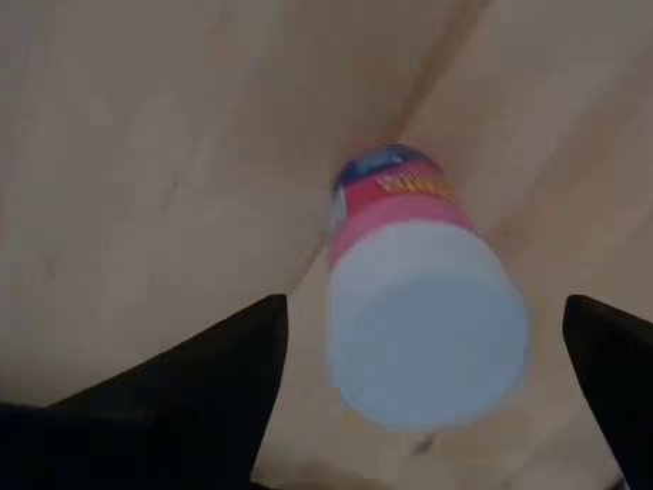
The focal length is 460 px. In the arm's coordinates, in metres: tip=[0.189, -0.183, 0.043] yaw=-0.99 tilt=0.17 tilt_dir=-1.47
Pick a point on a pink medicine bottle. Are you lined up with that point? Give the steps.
Pink medicine bottle: pixel (421, 319)
Spot straight below the gripper: (432, 318)
Offset right in the picture: about -0.007 m
Offset up in the picture: about 0.013 m
Picture right, in the arm's axes = (cos(yaw), sin(yaw)) = (cos(-0.99), sin(-0.99)) = (0.549, -0.836)
Picture up, in the arm's axes = (-sin(yaw), cos(yaw)) = (0.836, 0.549)
Move = offset right * picture right + offset up * picture up = -0.007 * (0.549, -0.836) + 0.013 * (0.836, 0.549) = (0.007, 0.013) m
Target = tip + move = (0.189, -0.183) + (0.007, 0.013) = (0.196, -0.170) m
Length of the move = sqrt(0.007^2 + 0.013^2) = 0.015 m
Lined up (within 0.02 m)? 0.015 < 0.02, so yes
